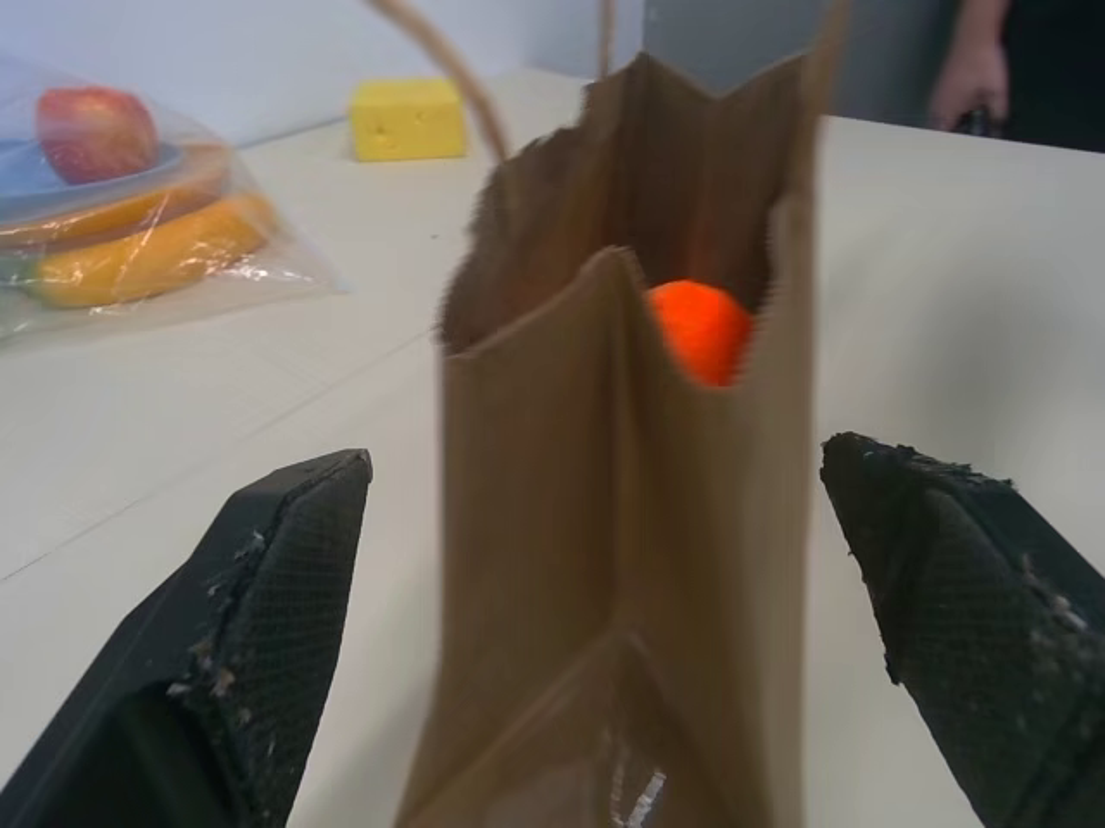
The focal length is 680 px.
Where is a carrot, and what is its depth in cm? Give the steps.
Pixel: (140, 266)
Endpoints: (39, 296), (272, 219)
Apparent size = √((272 - 39)² + (296 - 219)²) = 245 px
Real size ≈ 14.6 cm
Depth = focal length · real size / apparent size = 680 · 14.6 / 245 = 40.5 cm
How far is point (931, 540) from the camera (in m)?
0.07
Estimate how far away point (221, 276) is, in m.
0.43
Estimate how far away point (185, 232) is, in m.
0.42
